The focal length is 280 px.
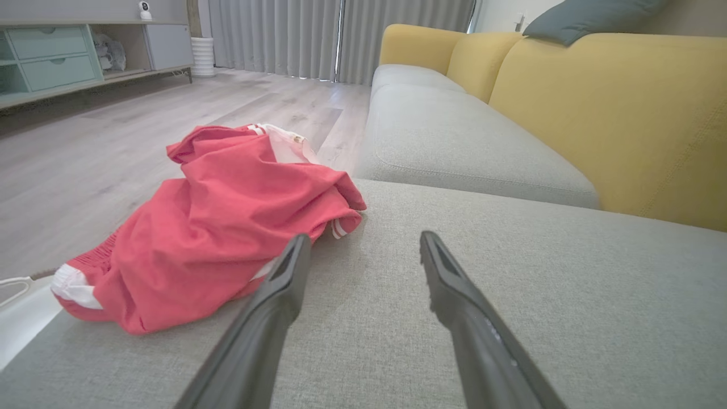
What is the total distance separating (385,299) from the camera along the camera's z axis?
24.0 centimetres

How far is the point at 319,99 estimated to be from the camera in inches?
100.38

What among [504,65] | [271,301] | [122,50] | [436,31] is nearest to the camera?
[271,301]

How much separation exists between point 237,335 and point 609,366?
0.894ft

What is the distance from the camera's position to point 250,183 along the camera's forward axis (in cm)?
20.2

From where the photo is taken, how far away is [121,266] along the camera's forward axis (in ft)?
0.617

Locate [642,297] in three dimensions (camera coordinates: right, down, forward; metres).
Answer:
(0.277, 0.080, 0.263)

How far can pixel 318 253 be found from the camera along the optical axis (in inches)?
11.05

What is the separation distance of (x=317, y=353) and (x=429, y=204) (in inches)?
10.16

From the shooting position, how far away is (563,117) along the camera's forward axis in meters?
0.858

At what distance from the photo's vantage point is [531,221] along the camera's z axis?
0.375 metres

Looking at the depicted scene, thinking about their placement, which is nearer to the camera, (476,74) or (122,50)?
(476,74)

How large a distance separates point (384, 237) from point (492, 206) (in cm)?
19.5

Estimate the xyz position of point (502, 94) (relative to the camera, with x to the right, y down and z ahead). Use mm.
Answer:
(676, -596, 1332)

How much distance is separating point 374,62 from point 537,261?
3.589m

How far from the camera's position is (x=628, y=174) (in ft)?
1.989

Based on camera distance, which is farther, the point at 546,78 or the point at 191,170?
the point at 546,78

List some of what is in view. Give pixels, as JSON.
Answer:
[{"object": "low cabinet", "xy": [57, 63]}]
